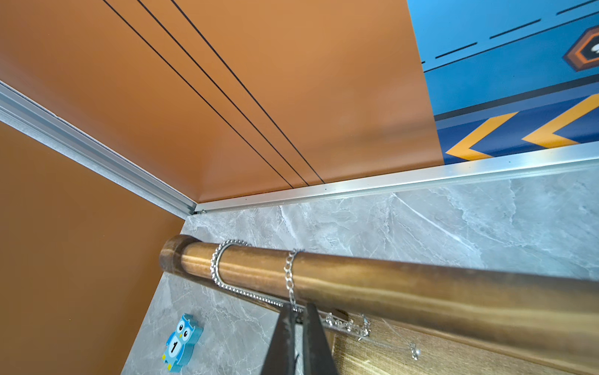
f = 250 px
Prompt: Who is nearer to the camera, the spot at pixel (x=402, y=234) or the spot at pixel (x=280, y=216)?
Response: spot at pixel (x=402, y=234)

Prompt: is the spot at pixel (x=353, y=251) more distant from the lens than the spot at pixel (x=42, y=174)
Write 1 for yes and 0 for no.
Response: 0

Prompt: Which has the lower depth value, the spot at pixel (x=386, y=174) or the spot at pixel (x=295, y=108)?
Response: spot at pixel (x=295, y=108)

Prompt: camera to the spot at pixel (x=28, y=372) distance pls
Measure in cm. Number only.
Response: 43.4

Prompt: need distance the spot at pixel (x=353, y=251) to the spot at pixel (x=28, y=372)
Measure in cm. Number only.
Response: 57.5

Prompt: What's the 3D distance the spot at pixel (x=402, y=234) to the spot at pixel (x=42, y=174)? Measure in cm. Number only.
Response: 64.1

